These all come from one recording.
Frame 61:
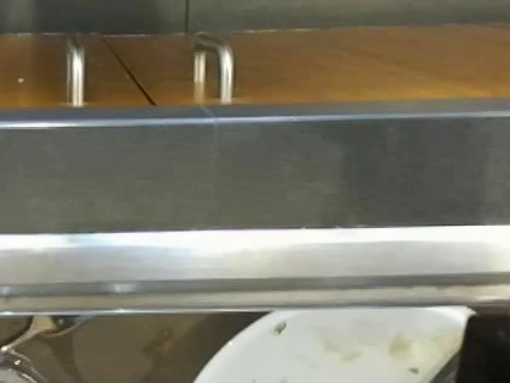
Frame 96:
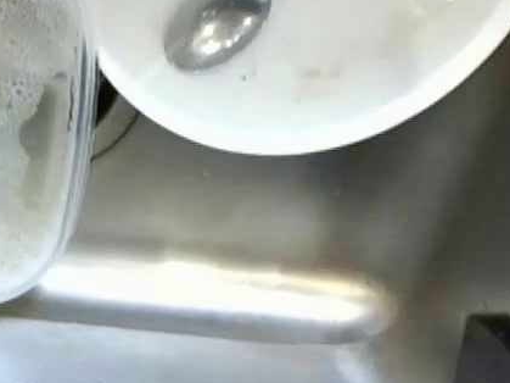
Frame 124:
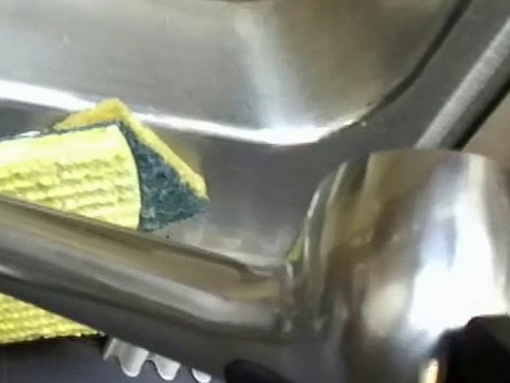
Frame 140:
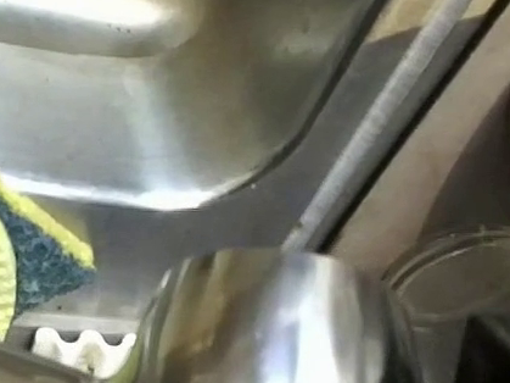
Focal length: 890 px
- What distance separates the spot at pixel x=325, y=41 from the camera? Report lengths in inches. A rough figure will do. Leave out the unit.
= 13
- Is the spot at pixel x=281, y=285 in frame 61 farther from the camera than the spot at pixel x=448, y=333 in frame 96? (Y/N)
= N
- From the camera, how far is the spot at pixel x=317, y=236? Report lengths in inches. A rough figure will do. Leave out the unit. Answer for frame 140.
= 15
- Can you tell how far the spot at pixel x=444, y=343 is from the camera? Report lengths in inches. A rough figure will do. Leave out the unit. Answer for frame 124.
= 7
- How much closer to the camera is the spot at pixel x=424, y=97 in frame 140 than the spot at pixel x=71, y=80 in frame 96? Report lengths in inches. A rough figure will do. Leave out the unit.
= 3
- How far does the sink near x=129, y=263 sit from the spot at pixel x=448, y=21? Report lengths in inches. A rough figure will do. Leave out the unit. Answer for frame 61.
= 40
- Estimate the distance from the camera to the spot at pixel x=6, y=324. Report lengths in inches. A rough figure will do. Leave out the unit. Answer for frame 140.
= 13
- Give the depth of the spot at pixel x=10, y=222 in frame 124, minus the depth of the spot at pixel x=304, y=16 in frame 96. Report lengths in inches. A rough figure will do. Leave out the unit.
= -8
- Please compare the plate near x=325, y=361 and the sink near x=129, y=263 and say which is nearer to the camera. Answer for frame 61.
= sink
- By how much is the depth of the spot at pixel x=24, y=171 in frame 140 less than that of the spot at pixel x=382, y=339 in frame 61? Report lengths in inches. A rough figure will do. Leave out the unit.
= 8
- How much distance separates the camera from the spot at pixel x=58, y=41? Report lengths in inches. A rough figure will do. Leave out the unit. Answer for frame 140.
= 16
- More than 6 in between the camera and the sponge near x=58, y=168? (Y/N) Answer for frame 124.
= Y
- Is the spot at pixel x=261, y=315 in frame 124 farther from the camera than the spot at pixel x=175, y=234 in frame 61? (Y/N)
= N
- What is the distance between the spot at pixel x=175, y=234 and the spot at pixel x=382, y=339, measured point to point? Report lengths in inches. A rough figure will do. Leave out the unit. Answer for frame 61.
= 8
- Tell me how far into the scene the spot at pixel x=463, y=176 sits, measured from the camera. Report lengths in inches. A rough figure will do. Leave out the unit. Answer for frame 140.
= 15
